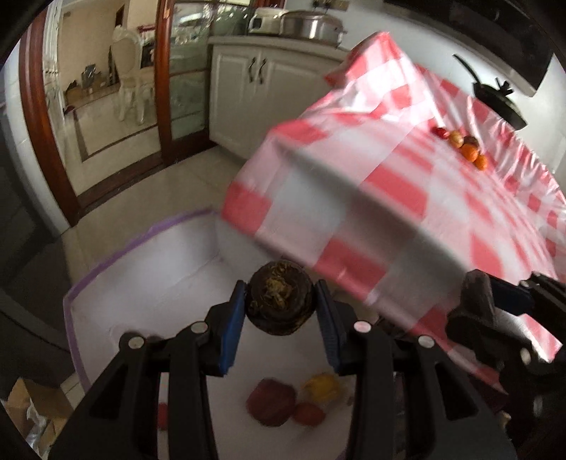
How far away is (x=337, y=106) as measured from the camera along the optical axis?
10.38 inches

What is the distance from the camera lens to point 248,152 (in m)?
1.17

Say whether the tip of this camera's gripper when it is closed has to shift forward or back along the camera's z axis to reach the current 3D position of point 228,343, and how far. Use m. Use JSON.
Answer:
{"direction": "back", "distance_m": 0.055}

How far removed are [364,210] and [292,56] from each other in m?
0.85

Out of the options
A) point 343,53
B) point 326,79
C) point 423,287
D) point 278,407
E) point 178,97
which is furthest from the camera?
point 178,97

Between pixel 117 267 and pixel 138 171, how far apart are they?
1278 mm

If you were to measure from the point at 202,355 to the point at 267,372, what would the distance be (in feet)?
0.77

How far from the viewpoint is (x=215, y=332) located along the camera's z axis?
0.08 m

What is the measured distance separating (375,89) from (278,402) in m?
0.48

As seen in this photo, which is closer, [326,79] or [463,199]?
[463,199]

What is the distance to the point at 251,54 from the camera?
756 millimetres

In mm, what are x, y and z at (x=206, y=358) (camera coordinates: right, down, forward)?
(-27, 45, 65)

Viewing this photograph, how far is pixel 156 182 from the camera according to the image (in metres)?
1.11

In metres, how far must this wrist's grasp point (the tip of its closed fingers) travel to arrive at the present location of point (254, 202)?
0.09

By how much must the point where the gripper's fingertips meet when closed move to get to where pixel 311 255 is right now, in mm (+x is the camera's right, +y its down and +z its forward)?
(25, -16, 51)

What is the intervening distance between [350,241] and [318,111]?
7.51 inches

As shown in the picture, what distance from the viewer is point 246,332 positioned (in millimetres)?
283

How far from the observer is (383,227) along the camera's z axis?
0.16m

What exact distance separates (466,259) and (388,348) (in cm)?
12.9

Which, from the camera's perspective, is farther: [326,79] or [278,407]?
[326,79]

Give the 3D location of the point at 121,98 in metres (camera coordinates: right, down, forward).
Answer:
(-1.798, -1.498, 1.575)

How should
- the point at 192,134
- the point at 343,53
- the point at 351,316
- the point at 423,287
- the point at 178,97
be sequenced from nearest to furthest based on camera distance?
the point at 351,316
the point at 423,287
the point at 343,53
the point at 178,97
the point at 192,134

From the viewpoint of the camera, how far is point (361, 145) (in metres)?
0.21

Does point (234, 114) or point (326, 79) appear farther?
point (234, 114)

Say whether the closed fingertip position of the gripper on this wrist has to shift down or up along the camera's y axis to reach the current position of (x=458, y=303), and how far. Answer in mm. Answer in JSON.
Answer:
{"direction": "down", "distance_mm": 25}

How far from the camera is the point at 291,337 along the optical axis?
0.951 feet

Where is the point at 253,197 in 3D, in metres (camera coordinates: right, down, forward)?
(-0.026, -0.031, 0.189)
